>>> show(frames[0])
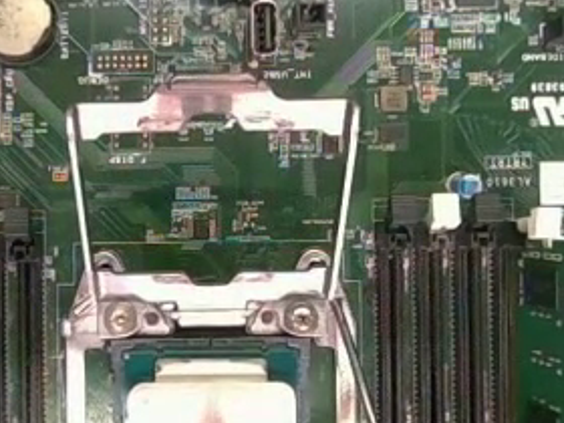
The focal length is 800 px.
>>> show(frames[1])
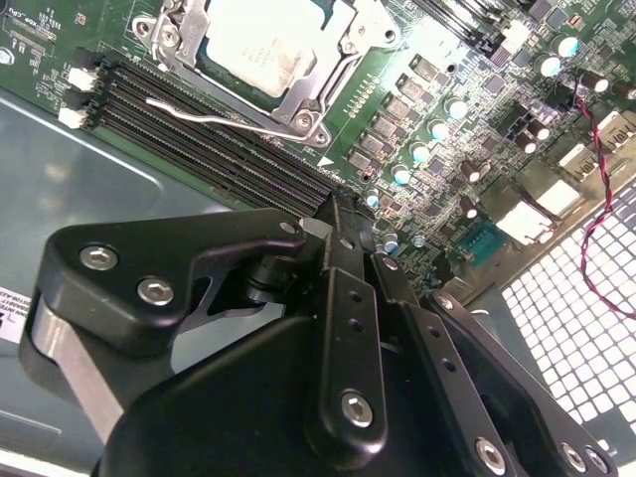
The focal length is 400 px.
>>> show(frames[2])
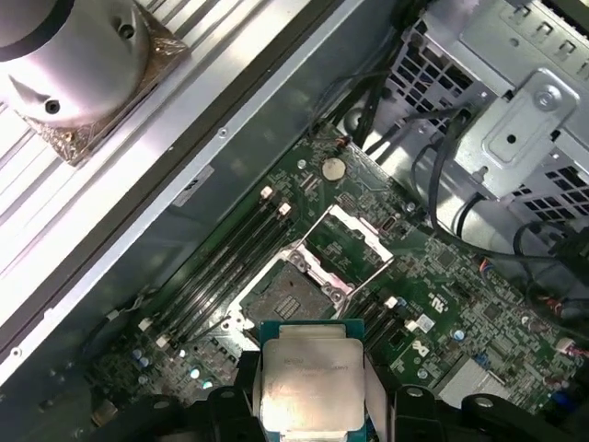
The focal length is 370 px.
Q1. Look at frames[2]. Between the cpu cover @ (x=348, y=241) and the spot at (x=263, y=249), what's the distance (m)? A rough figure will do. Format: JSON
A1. {"value_m": 0.07}

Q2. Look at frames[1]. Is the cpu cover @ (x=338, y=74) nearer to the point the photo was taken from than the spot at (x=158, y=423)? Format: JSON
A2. {"value": false}

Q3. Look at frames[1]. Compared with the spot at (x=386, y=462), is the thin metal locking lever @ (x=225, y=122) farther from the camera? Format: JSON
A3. {"value": true}

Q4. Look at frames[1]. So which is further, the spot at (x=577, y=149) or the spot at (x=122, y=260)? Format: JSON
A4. {"value": "spot at (x=577, y=149)"}

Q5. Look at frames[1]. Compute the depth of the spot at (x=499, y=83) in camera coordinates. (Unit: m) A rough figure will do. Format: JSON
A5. {"value_m": 0.18}

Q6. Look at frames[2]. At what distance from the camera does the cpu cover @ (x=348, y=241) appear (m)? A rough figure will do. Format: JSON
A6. {"value_m": 0.31}

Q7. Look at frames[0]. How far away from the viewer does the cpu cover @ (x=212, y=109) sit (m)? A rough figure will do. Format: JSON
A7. {"value_m": 0.21}

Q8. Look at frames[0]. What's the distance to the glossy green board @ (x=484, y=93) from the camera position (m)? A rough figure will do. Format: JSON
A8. {"value_m": 0.22}

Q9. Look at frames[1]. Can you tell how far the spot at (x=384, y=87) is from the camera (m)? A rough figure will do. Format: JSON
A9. {"value_m": 0.18}

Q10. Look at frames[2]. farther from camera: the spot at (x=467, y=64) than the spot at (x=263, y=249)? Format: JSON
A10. {"value": false}

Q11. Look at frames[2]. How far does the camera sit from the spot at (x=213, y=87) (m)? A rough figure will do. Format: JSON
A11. {"value_m": 0.35}

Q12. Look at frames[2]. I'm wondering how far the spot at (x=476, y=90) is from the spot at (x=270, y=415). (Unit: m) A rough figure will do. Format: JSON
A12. {"value_m": 0.24}

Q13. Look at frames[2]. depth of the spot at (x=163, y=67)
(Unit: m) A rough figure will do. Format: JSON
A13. {"value_m": 0.34}

